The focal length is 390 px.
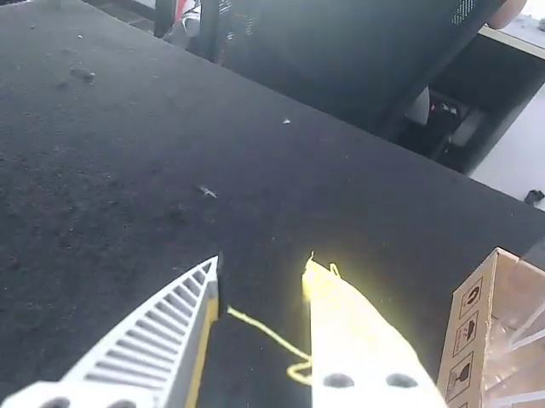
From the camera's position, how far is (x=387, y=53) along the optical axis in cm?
55.7

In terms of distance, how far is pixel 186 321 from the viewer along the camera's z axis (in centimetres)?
9.8

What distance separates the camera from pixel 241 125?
14.93 inches

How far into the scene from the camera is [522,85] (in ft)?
3.497

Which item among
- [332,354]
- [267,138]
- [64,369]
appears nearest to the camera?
[332,354]

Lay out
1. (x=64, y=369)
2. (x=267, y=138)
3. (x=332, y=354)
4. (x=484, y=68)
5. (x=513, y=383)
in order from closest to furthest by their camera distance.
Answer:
(x=332, y=354), (x=64, y=369), (x=513, y=383), (x=267, y=138), (x=484, y=68)

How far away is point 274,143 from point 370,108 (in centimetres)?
30.5

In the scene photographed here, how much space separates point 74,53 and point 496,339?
0.444 meters

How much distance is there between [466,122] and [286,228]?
1.095m

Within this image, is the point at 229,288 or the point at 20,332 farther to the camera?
the point at 229,288

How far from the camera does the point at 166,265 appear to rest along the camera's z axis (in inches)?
9.41

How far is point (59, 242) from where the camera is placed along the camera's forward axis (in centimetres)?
23.1

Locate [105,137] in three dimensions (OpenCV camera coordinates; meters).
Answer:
(-0.126, -0.050, 0.312)

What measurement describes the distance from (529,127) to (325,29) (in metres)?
1.161

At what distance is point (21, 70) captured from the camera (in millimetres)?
349

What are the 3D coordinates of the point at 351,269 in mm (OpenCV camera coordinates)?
(63, 50, 278)

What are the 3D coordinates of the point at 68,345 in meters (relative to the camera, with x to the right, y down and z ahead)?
(-0.095, 0.072, 0.191)

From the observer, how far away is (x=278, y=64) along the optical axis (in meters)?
0.622

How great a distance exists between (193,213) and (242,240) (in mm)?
40

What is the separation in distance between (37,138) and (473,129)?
47.55 inches

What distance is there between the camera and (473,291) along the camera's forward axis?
253mm

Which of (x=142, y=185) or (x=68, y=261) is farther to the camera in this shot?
(x=142, y=185)

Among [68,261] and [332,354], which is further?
[68,261]
